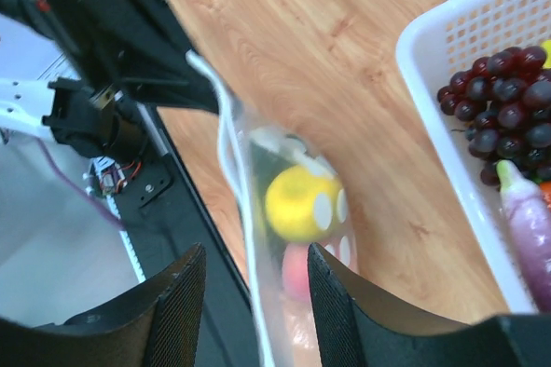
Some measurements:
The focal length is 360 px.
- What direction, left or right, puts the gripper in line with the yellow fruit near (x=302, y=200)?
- right
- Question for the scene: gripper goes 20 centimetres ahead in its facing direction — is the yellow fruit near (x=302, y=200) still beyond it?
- nope
